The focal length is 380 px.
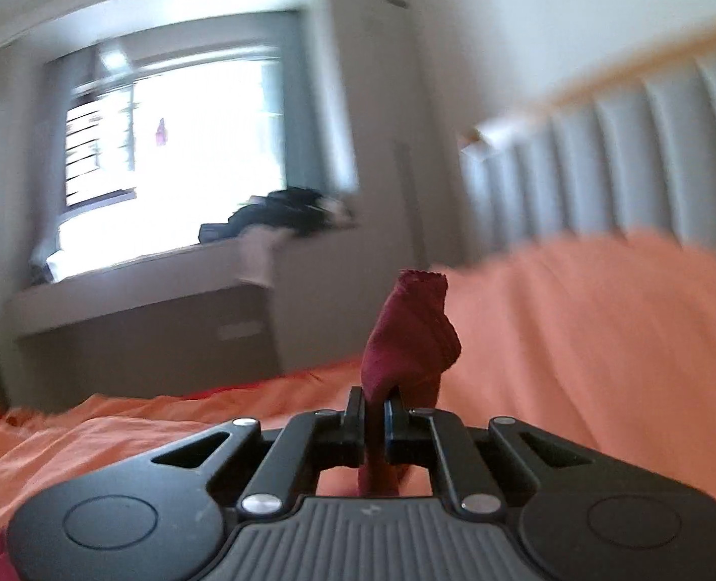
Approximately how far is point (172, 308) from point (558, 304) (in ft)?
6.47

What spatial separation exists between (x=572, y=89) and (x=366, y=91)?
3.658 ft

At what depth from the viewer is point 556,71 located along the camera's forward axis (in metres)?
0.97

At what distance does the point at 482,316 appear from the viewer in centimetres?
42.1

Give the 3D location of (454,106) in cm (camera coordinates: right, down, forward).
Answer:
(45.4, -88.7, 160.2)

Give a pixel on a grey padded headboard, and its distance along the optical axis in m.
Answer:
(646, 158), 0.572 m

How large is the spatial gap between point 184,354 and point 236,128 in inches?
58.93

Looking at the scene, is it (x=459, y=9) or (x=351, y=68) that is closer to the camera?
(x=459, y=9)

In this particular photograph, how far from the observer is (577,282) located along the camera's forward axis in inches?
13.41

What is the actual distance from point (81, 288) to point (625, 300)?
179.0 cm

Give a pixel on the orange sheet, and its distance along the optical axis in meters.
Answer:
(595, 334), 0.266 meters

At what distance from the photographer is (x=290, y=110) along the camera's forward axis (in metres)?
1.96

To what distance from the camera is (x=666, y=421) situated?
0.16 meters

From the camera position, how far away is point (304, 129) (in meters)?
1.98

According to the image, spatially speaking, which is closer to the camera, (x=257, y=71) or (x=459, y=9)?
(x=459, y=9)

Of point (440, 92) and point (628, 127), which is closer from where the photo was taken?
point (628, 127)

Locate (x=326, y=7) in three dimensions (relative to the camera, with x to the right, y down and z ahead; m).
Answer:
(-0.181, -1.483, 1.542)

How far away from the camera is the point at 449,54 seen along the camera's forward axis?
1.50m

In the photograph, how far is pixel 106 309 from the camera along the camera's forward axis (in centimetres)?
136.0
